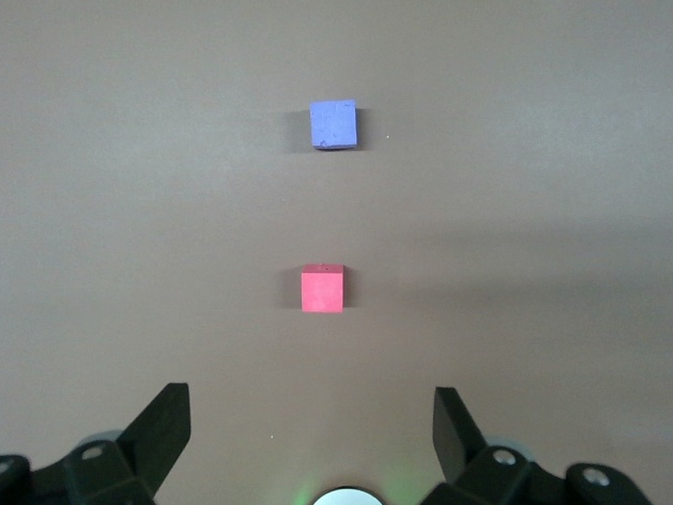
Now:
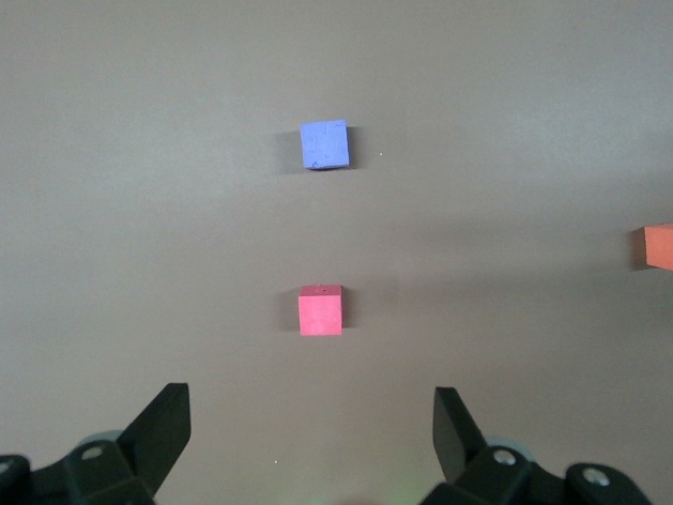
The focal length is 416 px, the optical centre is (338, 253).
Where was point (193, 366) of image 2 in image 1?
[192, 345]
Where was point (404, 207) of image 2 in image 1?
[409, 190]
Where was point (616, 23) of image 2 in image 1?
[624, 16]
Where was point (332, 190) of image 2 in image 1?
[338, 171]
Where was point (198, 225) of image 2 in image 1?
[204, 200]
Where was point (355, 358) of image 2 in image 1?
[354, 338]
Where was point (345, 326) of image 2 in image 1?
[346, 305]
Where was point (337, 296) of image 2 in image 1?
[339, 275]
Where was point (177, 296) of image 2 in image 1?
[180, 271]
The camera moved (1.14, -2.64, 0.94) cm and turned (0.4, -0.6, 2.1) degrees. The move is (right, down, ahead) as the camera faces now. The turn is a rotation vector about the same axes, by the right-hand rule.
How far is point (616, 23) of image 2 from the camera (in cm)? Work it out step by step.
In image 1: (624, 16)
Lens distortion: small
Corrected for the turn = (624, 16) rotated by (-0.4, 0.6, -2.1) degrees = (620, 8)
Disparity in y = 8 - 23 = -15 px
Pixels from centre = 8 - 253 = -245 px
Depth = (focal length × move down - pixels from centre × move ahead) / disparity = (416 × (-2.64) - (-245) × 0.94) / (-15) = (-1098.24 - (-230.3)) / (-15) = -867.94 / (-15) = 57.9 cm
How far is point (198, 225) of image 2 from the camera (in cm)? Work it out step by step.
In image 1: (204, 200)
Lens distortion: small
Corrected for the turn = (204, 200) rotated by (-0.4, 0.6, -2.1) degrees = (207, 208)
Disparity in y = 208 - 225 = -17 px
Pixels from centre = 208 - 253 = -45 px
Depth = (focal length × move down - pixels from centre × move ahead) / disparity = (416 × (-2.64) - (-45) × 0.94) / (-17) = (-1098.24 - (-42.3)) / (-17) = -1055.94 / (-17) = 62.1 cm
